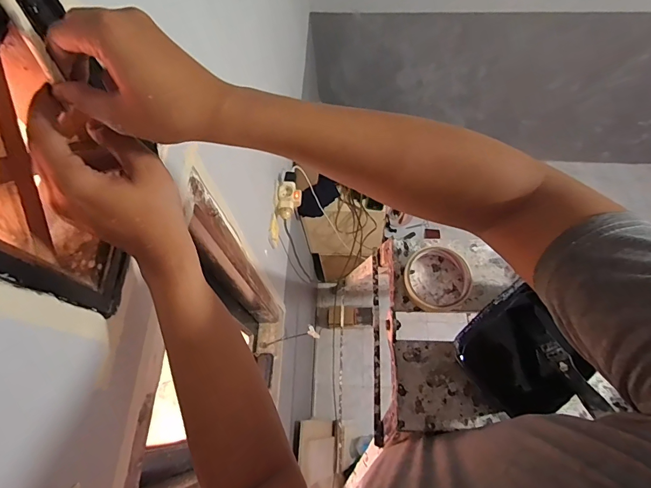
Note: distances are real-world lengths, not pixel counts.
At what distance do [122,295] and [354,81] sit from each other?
2.077 metres

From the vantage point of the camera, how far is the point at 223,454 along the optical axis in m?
0.355

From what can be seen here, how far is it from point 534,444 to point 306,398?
2.032 metres

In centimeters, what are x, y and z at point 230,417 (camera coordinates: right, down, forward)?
(-8.9, 16.3, 36.6)

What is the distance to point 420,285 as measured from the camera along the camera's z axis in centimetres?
52.3

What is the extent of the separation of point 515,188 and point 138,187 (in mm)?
299

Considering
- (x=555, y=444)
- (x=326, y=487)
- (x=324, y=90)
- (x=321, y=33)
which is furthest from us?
(x=324, y=90)

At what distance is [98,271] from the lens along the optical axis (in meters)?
0.366

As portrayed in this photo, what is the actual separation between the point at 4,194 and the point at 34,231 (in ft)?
0.120

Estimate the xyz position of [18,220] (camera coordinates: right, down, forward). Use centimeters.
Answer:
(-26.0, -2.0, 32.9)

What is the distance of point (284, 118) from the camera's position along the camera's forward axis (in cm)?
29.9

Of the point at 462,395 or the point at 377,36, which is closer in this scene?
the point at 462,395

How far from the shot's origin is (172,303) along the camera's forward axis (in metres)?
0.349

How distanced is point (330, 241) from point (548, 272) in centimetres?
148.6

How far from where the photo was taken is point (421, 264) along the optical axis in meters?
0.539

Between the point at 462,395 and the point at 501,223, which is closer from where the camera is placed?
the point at 501,223

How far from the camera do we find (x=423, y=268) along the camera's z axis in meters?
0.534

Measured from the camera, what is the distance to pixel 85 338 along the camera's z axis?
13.32 inches

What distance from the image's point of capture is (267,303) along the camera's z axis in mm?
1081

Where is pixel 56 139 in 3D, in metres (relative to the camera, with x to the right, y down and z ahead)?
(-0.204, -0.079, 0.296)

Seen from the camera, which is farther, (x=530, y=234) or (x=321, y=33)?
(x=321, y=33)

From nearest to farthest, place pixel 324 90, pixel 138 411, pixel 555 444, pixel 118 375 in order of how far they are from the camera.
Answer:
pixel 555 444
pixel 118 375
pixel 138 411
pixel 324 90

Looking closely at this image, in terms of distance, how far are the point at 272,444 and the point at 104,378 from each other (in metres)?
0.170
